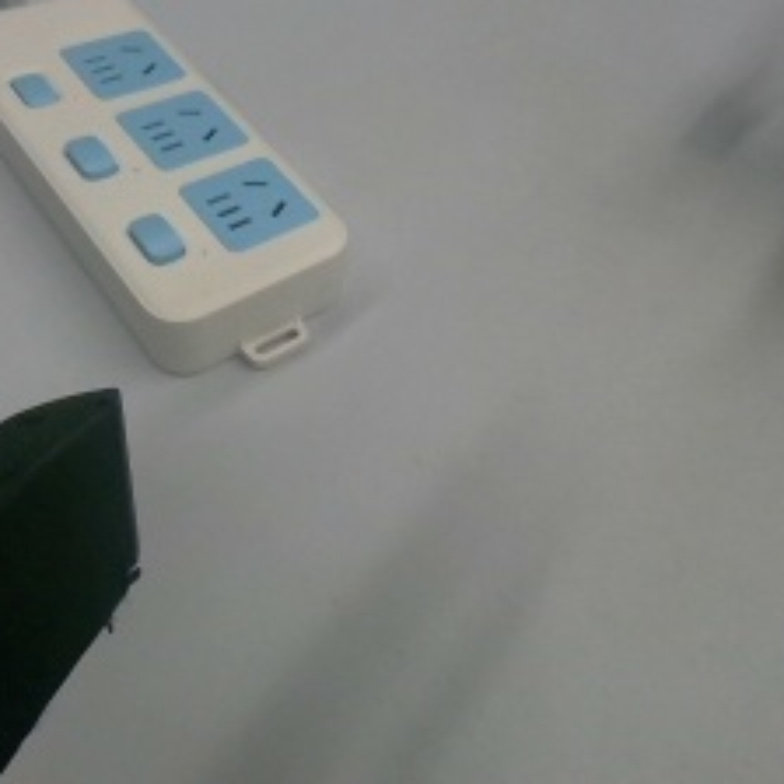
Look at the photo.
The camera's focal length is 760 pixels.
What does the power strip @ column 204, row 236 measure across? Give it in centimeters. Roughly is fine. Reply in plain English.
The width of the power strip @ column 204, row 236 is 7 cm.
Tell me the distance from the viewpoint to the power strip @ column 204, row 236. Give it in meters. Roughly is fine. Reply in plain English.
From the lens, the power strip @ column 204, row 236 is about 0.24 m away.
